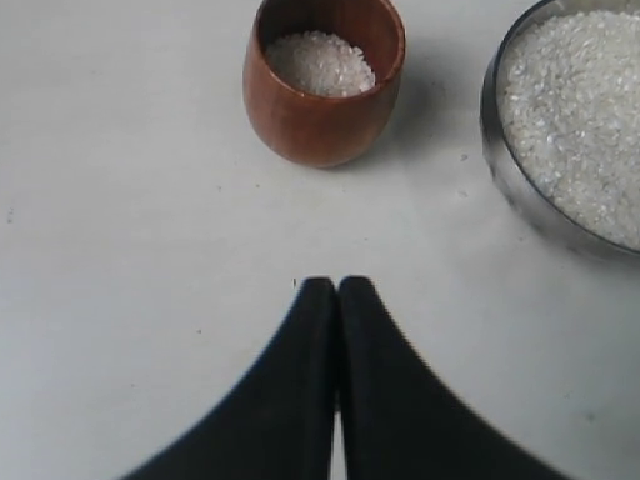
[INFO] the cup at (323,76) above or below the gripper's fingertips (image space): above
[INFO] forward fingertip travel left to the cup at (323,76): 20 cm
